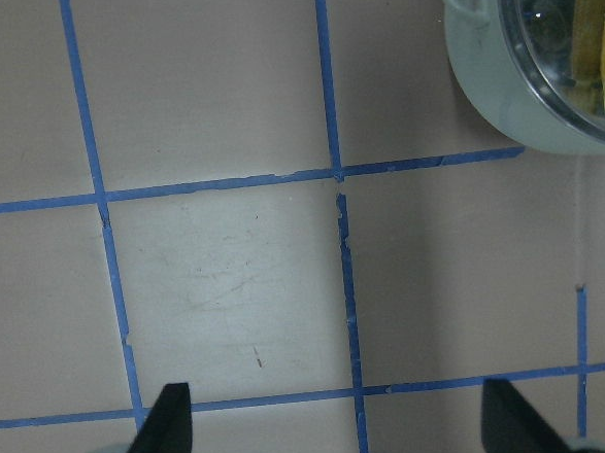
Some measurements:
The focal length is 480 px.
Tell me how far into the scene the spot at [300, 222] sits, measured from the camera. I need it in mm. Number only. 480
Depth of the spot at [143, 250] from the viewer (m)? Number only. 0.486
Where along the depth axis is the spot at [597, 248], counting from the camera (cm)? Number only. 48.7
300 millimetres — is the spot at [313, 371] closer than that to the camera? no
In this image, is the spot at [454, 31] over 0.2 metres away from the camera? yes
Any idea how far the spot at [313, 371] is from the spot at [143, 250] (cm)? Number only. 21.9
